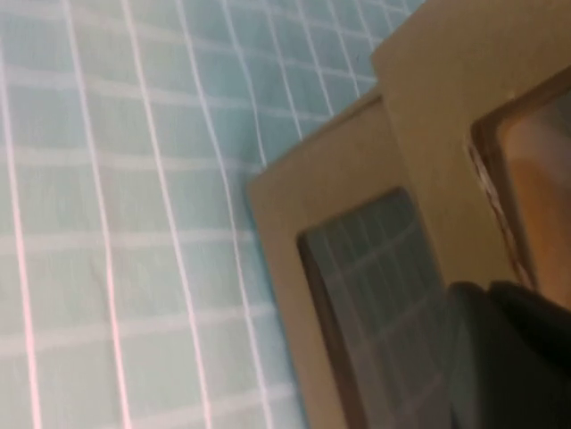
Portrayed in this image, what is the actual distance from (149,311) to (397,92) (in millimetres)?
170

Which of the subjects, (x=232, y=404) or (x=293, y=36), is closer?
(x=232, y=404)

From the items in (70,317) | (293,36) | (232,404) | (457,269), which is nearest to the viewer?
(457,269)

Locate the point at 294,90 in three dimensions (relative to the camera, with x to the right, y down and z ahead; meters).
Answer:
(0.013, -0.103, 0.426)

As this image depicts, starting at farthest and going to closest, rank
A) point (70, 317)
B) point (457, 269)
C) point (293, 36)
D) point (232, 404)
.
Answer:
point (293, 36) > point (232, 404) > point (70, 317) > point (457, 269)

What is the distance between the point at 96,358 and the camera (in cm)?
25.9

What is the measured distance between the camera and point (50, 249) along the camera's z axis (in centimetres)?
26.5

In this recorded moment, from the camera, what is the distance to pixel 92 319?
0.26 meters

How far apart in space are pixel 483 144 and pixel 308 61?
0.978 feet

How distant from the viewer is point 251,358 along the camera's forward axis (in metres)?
0.31

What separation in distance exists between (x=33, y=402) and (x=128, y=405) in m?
0.04

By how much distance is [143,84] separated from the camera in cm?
33.8

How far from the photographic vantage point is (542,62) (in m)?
0.15

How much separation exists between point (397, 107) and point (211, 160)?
0.17 meters

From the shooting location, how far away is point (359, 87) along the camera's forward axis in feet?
1.59

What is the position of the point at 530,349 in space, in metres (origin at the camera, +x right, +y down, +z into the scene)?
(0.035, 0.018, 0.076)

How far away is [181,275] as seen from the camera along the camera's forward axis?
0.991 feet

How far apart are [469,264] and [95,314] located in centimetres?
17.8

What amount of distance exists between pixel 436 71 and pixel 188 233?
7.13 inches

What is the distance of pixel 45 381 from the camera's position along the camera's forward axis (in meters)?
0.24

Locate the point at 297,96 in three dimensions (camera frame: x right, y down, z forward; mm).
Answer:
(15, -99, 426)

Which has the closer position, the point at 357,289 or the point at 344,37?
the point at 357,289
